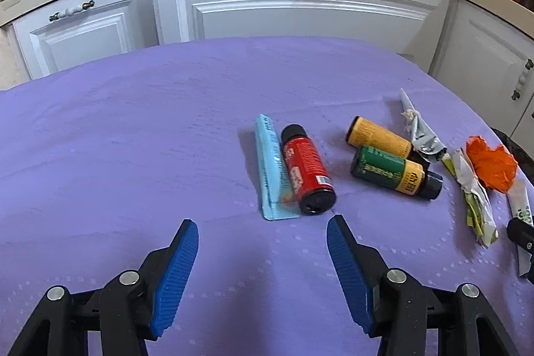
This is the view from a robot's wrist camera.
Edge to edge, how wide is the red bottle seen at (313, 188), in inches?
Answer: 0.9in
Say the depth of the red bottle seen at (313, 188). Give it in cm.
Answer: 15.1cm
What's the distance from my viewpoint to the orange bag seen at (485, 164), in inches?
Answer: 6.3in
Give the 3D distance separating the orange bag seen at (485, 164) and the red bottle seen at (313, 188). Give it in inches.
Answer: 5.9in
